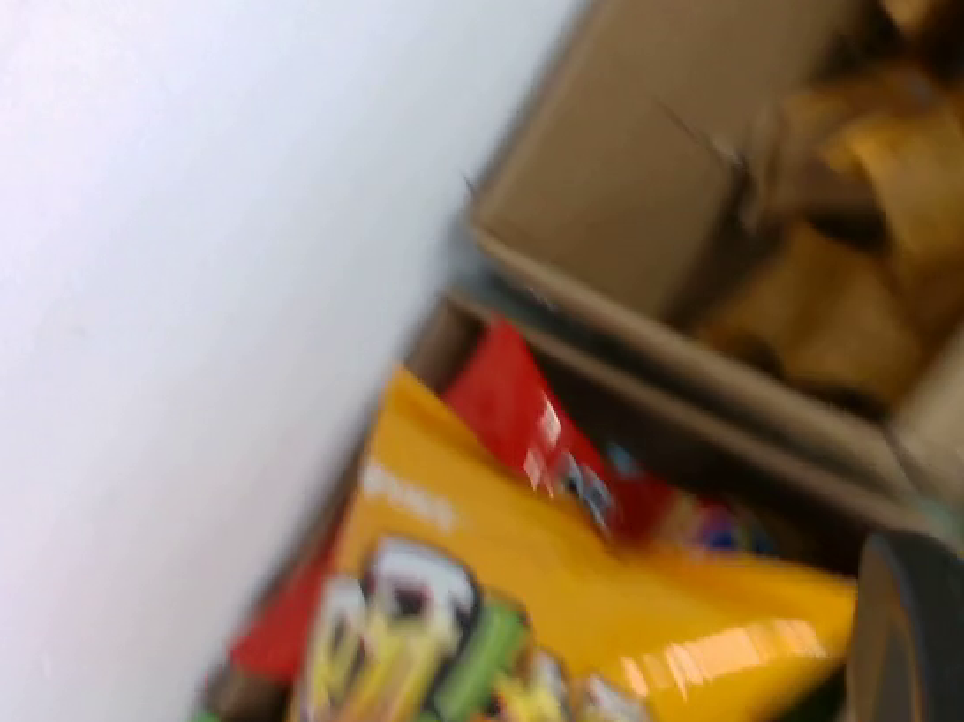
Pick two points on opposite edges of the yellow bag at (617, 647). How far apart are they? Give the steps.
Real size ≈ 15.4 cm
Opposite edges: (336, 557), (788, 703)
Size in pixels = √((788 − 336)² + (703 − 557)²) = 475 px
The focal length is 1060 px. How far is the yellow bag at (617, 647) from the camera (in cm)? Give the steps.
Depth = focal length × real size / size in pixels = 1060 × 15.4 / 475 = 34.4 cm
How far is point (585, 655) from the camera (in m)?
0.31
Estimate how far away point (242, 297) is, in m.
0.37
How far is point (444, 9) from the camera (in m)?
0.38
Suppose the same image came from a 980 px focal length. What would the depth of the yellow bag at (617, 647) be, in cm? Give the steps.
Depth = focal length × real size / size in pixels = 980 × 15.4 / 475 = 31.8 cm
